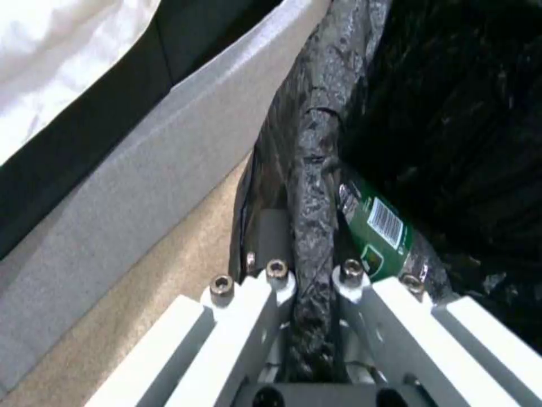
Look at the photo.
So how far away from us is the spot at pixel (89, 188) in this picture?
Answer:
0.364 m
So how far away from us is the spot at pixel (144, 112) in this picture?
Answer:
0.396 m
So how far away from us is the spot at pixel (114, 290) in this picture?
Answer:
0.475 m
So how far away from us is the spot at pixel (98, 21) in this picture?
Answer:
0.247 m
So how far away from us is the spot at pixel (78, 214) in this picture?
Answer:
0.367 m
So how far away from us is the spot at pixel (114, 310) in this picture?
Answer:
0.460 m
